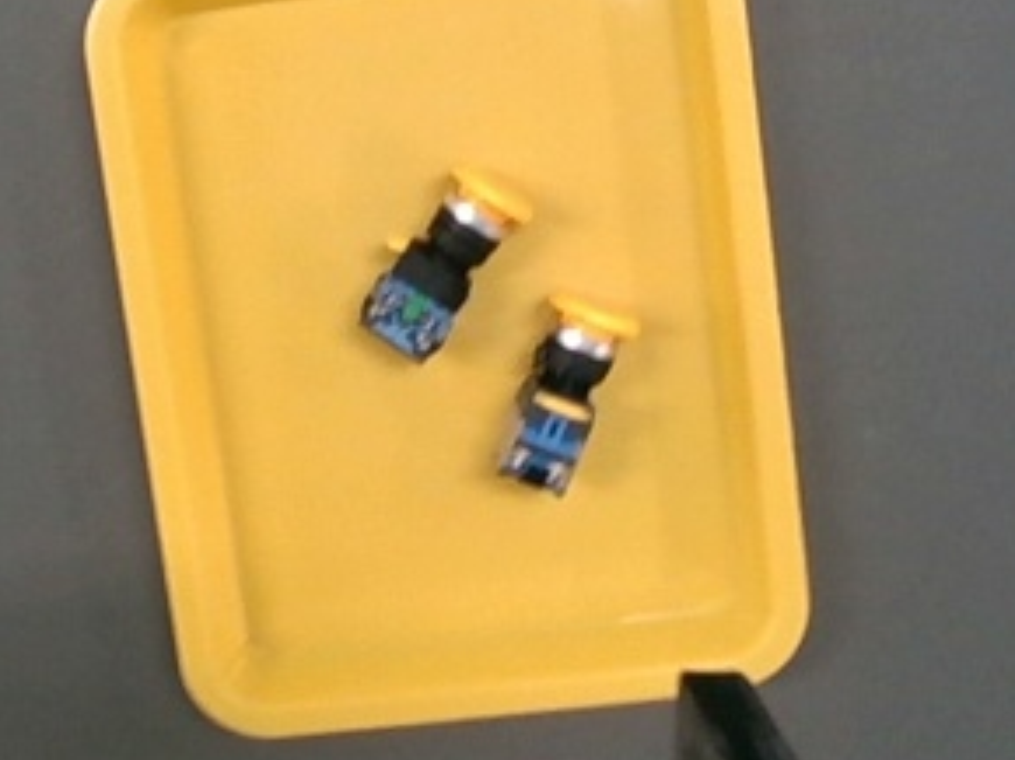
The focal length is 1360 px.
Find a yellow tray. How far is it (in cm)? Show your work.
Location: (288, 82)
Opposite edges: (135, 356), (771, 276)
Size in the image = √((771 - 135)² + (356 - 276)²) = 641 px
True size ≈ 26.4 cm
Distance = focal length × true size / size in the image = 1360 × 26.4 / 641 = 56.0 cm
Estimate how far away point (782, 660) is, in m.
0.561
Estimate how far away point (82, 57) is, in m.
0.585
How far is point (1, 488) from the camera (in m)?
0.606
